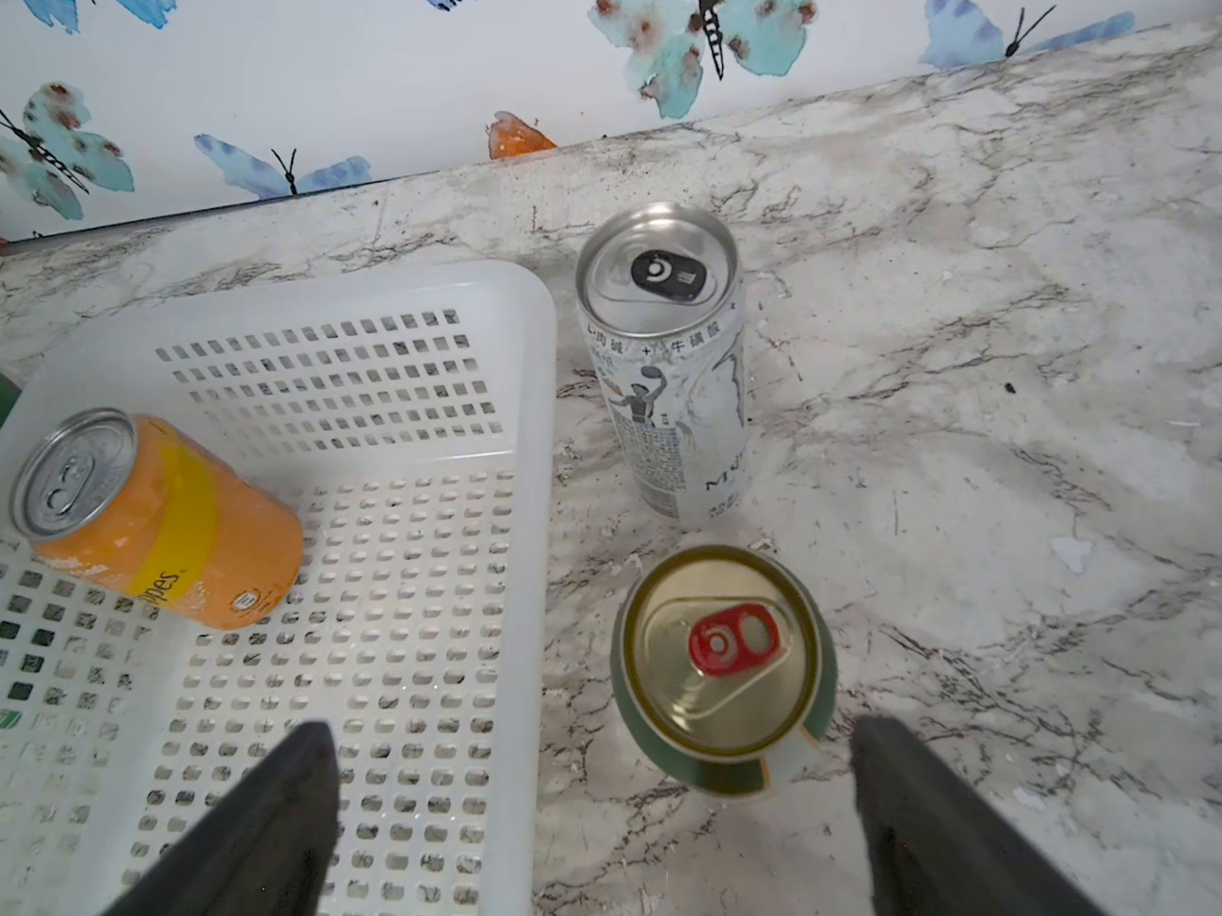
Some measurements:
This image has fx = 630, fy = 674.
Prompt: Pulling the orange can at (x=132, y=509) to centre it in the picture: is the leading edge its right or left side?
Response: Right

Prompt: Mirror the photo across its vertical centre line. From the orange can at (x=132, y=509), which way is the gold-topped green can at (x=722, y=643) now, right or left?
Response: Left

